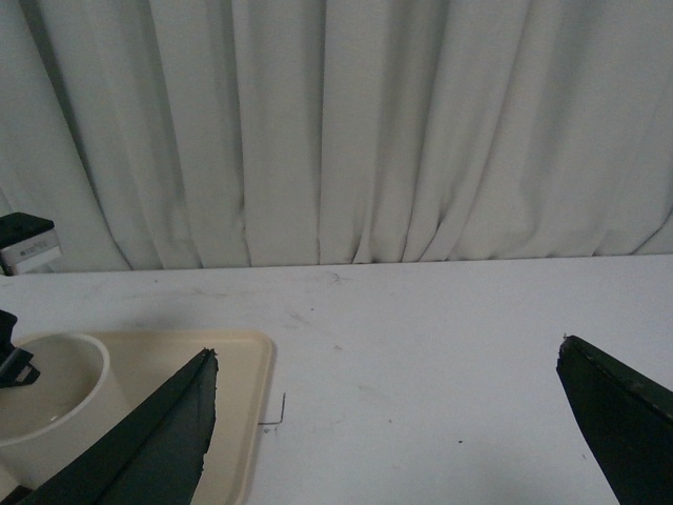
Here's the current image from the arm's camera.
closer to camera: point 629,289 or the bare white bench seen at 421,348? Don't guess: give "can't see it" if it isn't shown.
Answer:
The bare white bench seen at 421,348.
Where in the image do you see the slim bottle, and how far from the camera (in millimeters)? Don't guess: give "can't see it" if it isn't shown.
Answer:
can't see it
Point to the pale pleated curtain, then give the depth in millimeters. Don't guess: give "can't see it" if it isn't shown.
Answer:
347,125, 487 mm
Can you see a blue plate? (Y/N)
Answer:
N.
